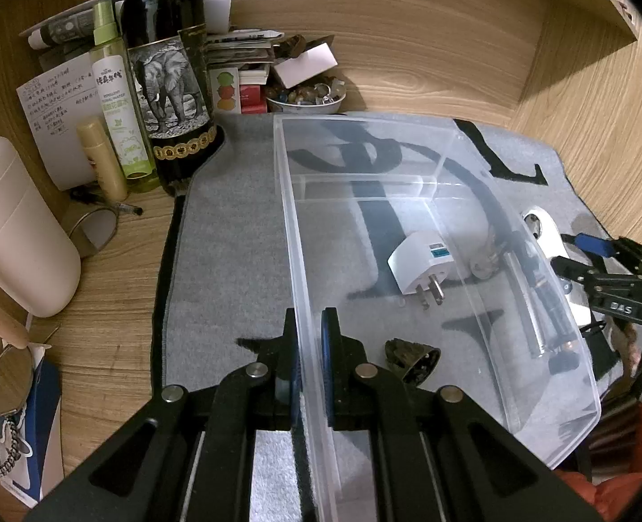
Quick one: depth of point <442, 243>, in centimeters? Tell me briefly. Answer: From the lens, point <442, 243> is about 17 cm away.
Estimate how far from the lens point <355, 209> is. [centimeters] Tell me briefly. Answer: The distance from the camera to point <355, 209> is 24 cm.
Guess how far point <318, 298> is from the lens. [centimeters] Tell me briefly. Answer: The estimated depth of point <318, 298> from the camera is 19 cm.
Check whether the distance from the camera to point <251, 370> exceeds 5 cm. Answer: Yes.
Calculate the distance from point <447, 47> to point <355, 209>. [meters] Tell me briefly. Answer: The segment joining point <447, 47> and point <355, 209> has a length of 0.36 m.
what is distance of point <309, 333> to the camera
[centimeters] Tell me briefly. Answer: Along the camera's viewing axis, point <309, 333> is 10 cm out.
